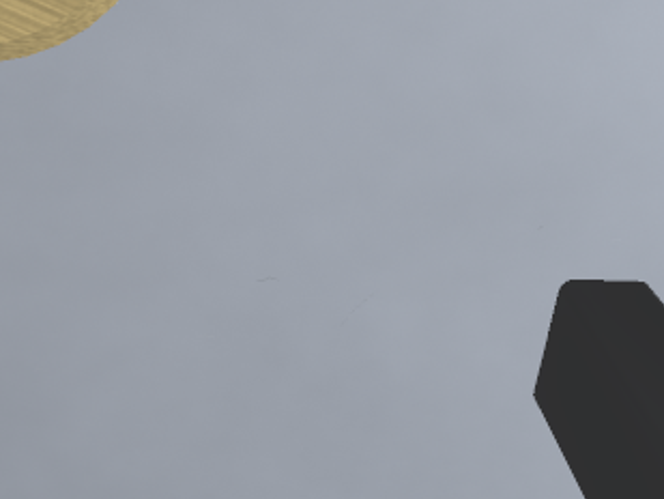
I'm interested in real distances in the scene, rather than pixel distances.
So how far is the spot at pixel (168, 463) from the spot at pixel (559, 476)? Around 0.147 m.
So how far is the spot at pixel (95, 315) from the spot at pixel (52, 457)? Around 0.068 m.
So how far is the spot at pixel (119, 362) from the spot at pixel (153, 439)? Around 0.037 m.
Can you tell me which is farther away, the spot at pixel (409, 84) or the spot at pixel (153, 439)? The spot at pixel (153, 439).
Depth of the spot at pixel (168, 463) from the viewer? Around 0.336 m.
